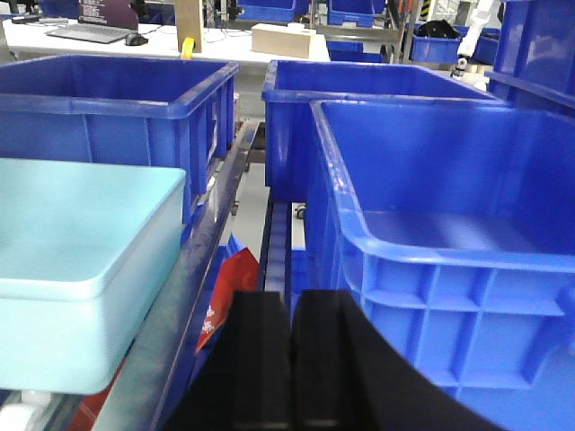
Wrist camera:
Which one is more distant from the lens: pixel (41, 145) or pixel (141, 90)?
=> pixel (141, 90)
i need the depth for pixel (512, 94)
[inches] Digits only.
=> 25.8
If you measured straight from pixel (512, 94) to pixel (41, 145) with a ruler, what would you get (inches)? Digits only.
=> 24.8
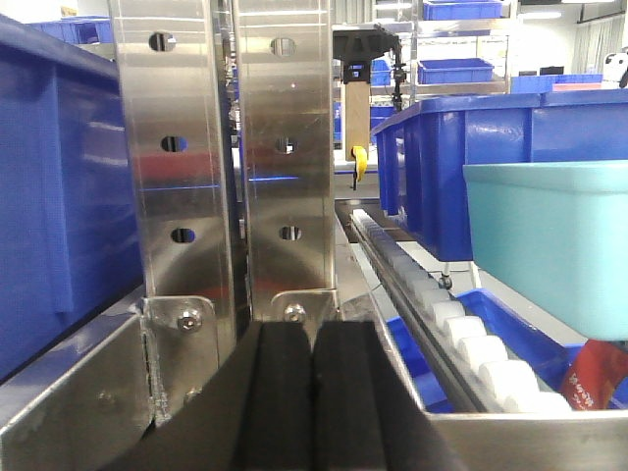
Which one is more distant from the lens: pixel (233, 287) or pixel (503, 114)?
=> pixel (503, 114)
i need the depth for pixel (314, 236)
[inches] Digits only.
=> 10.5
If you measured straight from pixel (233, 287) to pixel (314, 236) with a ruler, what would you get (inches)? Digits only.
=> 2.1
